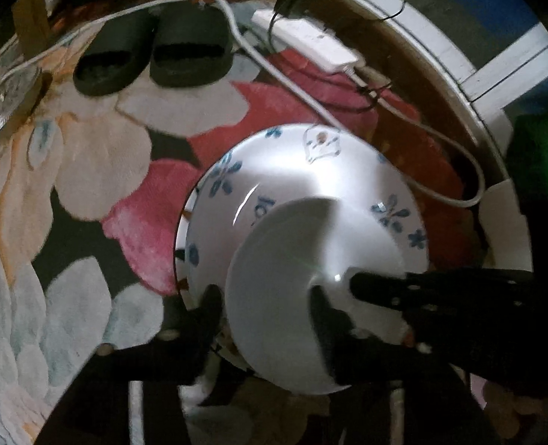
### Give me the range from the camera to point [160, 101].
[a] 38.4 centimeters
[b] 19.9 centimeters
[b]

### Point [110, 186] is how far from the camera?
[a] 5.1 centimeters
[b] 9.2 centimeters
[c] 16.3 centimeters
[c]

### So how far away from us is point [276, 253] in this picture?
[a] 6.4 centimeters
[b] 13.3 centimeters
[b]

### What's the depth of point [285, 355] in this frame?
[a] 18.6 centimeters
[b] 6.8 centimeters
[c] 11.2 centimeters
[c]

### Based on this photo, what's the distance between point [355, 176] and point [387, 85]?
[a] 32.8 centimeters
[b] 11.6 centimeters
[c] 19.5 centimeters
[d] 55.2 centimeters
[a]

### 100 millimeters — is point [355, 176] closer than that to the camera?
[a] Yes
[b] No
[b]

